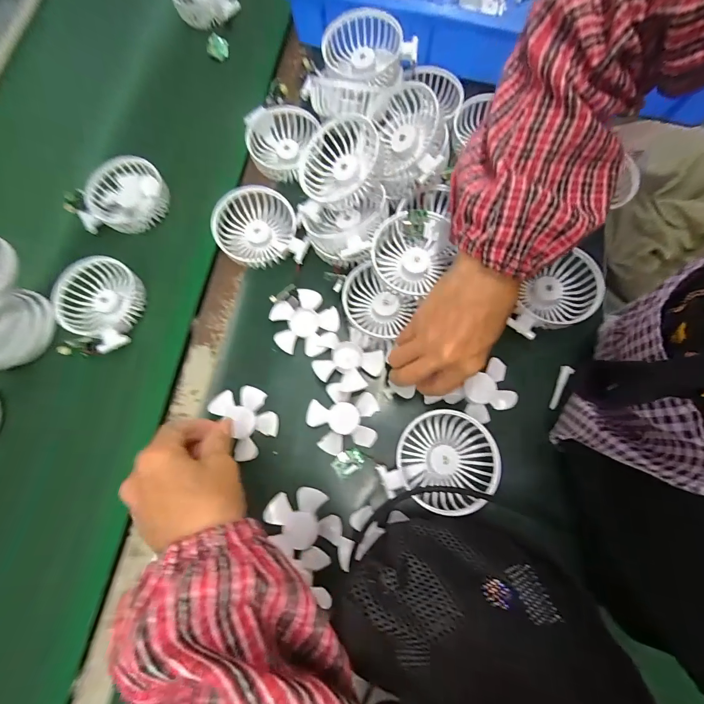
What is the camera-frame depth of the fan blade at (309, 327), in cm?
38.3
